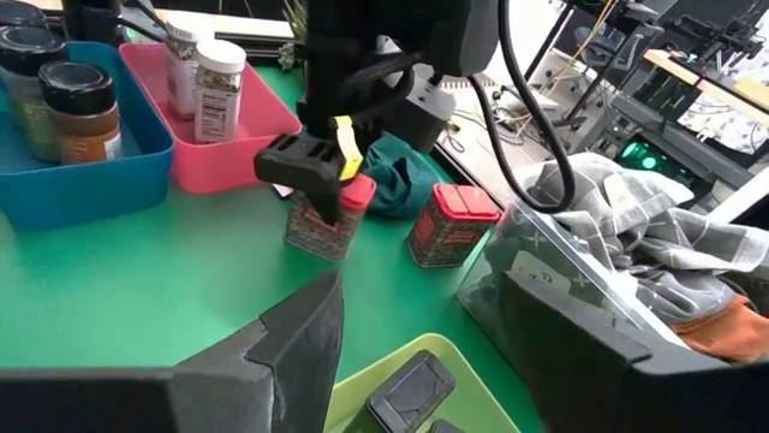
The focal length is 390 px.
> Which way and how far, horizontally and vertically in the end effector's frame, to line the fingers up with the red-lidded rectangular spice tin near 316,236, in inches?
The in-plane displacement from the gripper axis to the red-lidded rectangular spice tin near 316,236 amounts to 3.2 in to the left and 3.6 in down.
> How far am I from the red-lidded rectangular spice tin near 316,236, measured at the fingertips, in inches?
Straight-line range from the fingertips to the red-lidded rectangular spice tin near 316,236: 10.8 in.
